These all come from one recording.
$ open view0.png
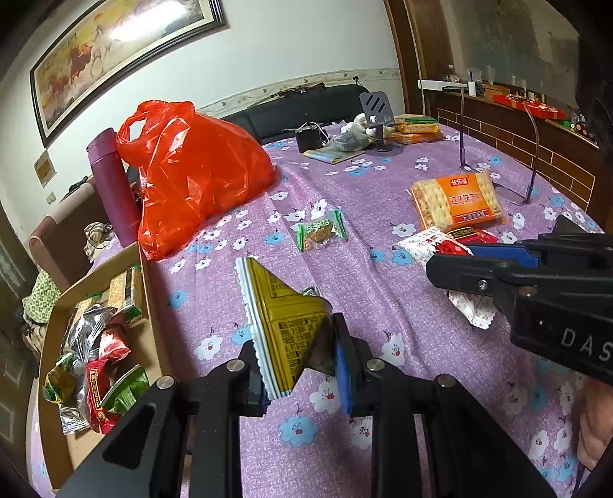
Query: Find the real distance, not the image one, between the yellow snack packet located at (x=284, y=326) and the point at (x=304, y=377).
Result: I'd say 3.3 in.
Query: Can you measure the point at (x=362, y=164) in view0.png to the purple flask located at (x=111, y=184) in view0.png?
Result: Around 17.5 in, point to point.
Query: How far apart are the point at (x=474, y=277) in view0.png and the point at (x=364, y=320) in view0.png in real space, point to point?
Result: 3.7 in
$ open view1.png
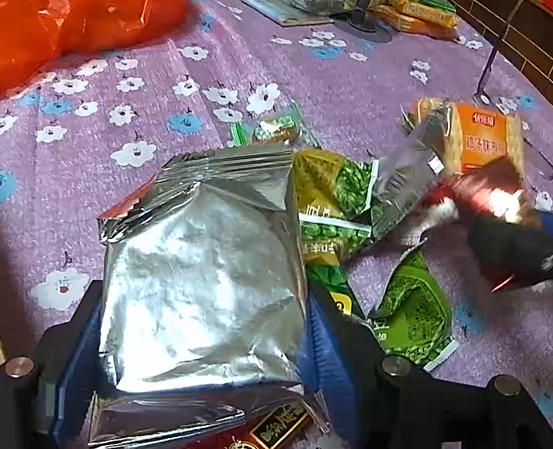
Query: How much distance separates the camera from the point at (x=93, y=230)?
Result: Its depth is about 7.3 in.
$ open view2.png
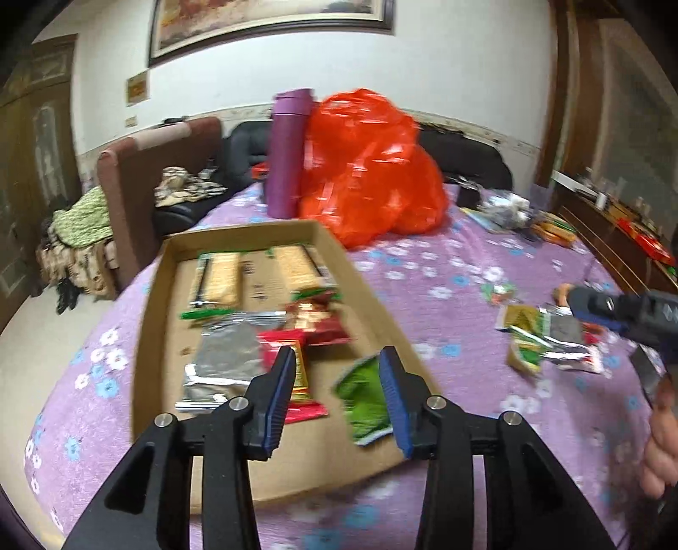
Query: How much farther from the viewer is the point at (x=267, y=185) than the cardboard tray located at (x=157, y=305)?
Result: 7.5 in, approximately.
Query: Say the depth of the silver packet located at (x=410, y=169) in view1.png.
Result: Looks like 7.3 in.
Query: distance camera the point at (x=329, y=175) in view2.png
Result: Looks like 16.5 in.
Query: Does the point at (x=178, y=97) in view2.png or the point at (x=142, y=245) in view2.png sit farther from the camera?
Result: Looks like the point at (x=178, y=97) in view2.png.
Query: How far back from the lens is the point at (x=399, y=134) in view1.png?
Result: 11.8 in, roughly.
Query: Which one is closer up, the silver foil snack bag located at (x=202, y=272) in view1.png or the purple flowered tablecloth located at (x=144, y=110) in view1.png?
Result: The silver foil snack bag is nearer the lens.
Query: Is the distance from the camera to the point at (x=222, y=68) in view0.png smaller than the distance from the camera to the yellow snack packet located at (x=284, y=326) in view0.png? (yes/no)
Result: no
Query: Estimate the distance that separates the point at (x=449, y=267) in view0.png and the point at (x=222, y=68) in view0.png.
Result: About 70.2 in apart.
